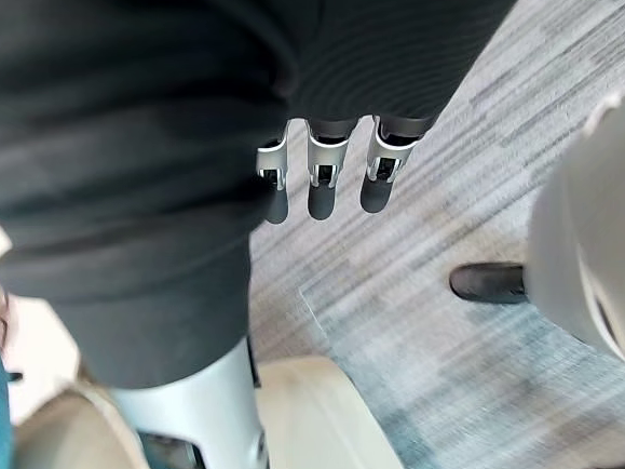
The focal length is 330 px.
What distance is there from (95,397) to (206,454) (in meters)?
0.204

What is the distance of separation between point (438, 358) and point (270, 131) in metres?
0.573

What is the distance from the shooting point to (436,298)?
1.847ft

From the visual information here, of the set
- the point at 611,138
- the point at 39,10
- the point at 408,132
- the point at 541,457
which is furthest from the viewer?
the point at 541,457

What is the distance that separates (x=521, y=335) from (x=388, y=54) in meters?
0.574

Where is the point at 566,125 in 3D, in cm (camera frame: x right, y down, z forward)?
(40.2, -17.2, 53.9)

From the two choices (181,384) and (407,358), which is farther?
(407,358)

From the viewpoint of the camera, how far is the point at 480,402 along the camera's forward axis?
517 mm

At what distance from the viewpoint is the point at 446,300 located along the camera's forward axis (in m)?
0.557

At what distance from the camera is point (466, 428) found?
0.517 metres

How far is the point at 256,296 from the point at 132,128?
66.3cm

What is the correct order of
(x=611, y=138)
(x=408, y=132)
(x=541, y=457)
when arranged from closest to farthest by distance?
1. (x=408, y=132)
2. (x=611, y=138)
3. (x=541, y=457)

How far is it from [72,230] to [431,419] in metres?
0.615

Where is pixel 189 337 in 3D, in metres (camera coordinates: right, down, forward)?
(-0.026, 0.021, 0.066)

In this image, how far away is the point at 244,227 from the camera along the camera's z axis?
0.065 meters

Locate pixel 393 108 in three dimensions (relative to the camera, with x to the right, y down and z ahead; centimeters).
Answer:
(2.2, -3.4, 9.1)

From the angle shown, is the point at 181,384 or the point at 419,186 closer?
the point at 181,384

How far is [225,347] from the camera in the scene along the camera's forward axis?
7.3 cm

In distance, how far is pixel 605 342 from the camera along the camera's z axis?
203mm

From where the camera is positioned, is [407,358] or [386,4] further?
[407,358]

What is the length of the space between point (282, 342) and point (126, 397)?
0.597 meters

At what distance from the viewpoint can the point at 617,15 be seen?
54.1 centimetres

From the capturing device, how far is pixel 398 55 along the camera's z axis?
7.1 centimetres
